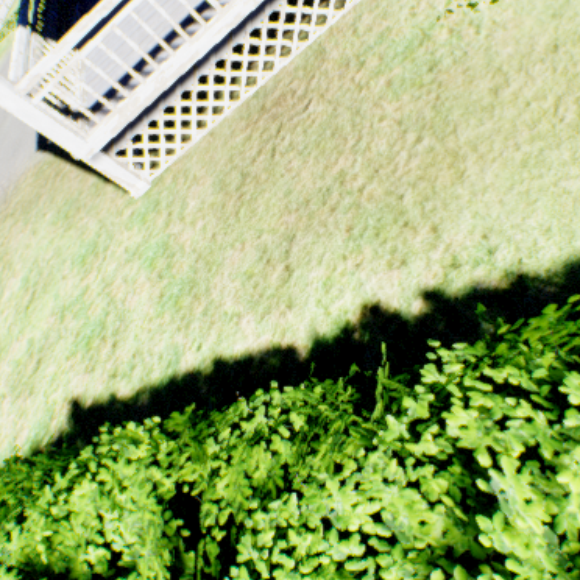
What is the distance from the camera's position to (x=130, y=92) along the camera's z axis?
21.7ft

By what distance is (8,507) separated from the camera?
3253 mm

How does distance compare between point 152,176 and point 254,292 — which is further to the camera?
point 152,176

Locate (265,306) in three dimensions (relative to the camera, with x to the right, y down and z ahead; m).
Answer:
(-0.22, 0.13, 4.96)

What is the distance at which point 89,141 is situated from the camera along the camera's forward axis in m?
6.49

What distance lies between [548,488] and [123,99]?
671 centimetres

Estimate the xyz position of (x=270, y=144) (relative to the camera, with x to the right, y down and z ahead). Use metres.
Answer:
(-0.22, -1.80, 5.96)

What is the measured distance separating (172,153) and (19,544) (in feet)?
17.7

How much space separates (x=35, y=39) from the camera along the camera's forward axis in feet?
23.6

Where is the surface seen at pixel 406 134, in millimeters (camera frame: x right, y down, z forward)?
(1160, -1553, 4763)

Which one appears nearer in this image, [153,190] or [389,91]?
[389,91]

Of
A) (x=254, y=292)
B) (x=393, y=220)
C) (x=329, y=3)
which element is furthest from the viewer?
(x=329, y=3)

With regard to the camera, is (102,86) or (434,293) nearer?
(434,293)

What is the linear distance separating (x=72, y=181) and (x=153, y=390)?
5042 mm

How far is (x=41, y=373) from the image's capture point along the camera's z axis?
6800 millimetres

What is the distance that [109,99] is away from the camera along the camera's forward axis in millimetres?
6918

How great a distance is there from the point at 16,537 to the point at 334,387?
207cm

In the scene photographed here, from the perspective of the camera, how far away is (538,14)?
14.4ft

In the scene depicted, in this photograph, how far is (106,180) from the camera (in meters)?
8.04

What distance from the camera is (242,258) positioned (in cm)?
544

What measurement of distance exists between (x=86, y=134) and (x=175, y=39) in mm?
1737

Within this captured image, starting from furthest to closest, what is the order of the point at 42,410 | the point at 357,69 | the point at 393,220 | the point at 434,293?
the point at 42,410
the point at 357,69
the point at 393,220
the point at 434,293

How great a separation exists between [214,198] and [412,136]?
8.57 feet
